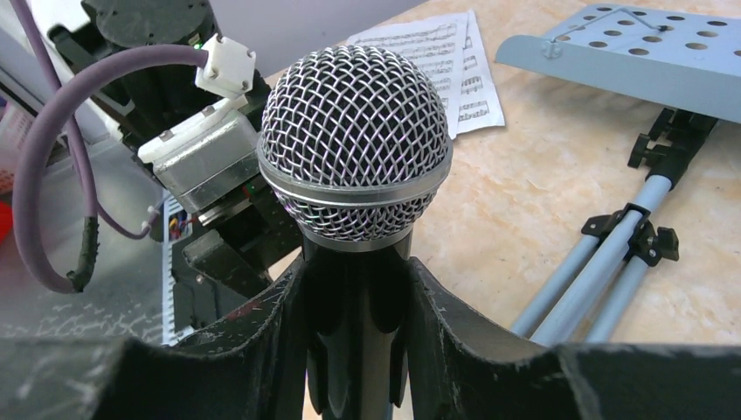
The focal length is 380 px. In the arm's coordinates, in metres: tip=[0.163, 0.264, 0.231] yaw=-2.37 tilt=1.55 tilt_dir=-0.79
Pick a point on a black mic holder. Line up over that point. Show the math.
Black mic holder: pixel (356, 321)
Spot straight below the gripper: (360, 264)
Gap right in the image ≈ 0.002 m
Gap up in the image ≈ -0.028 m
Image right, in the arm's axes = (cos(yaw), sin(yaw)) = (cos(-2.37), sin(-2.37)) = (-0.717, -0.697)
Image up, in the arm's axes = (-sin(yaw), cos(yaw)) = (0.697, -0.717)
Move = gap right * image right + gap up * image up = 0.002 * (-0.717, -0.697) + (-0.028) * (0.697, -0.717) = (-0.021, 0.019) m
New position = tip + move = (0.163, 0.264) + (-0.021, 0.019) = (0.142, 0.283) m
Distance to move = sqrt((-0.021)^2 + 0.019^2) = 0.028 m
Lined up before moving (within 0.02 m)? 0.028 >= 0.02, so no
